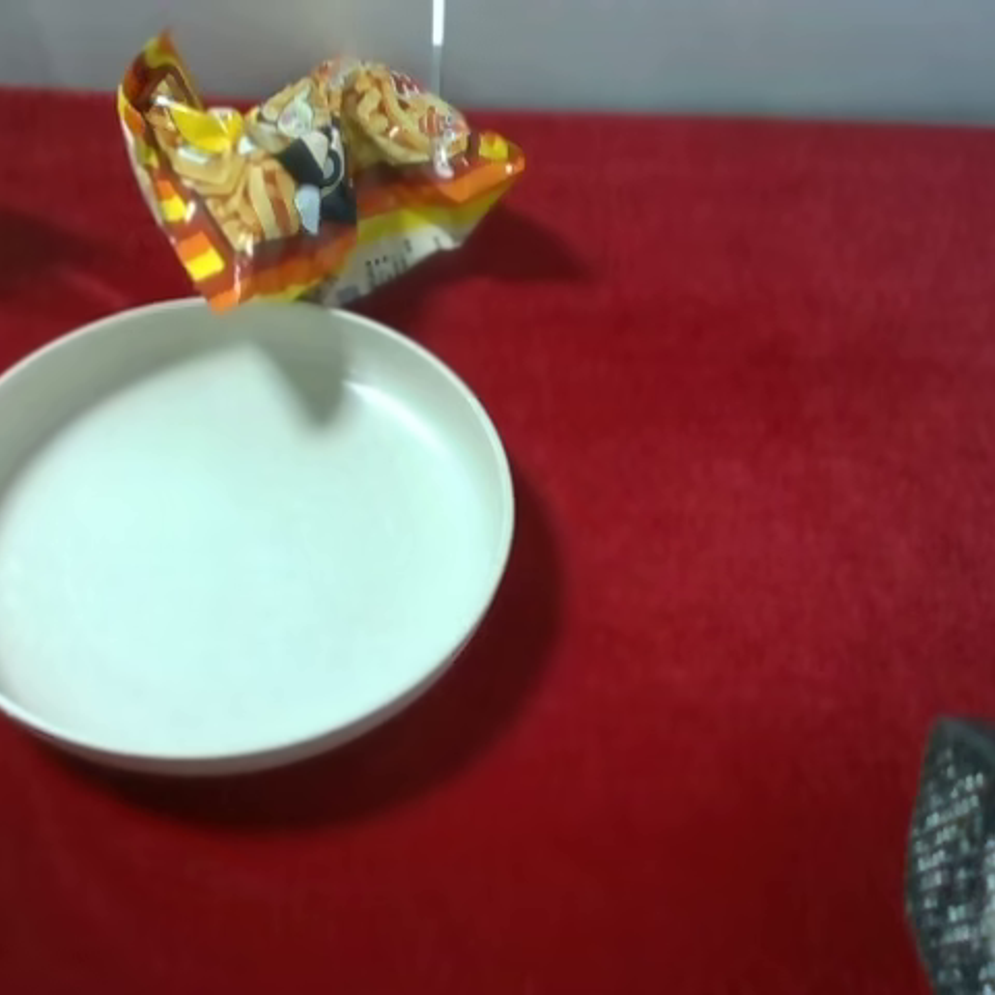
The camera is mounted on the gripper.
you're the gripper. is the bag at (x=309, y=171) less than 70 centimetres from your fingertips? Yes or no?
Yes.
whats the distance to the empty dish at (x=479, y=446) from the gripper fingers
Around 347 millimetres.
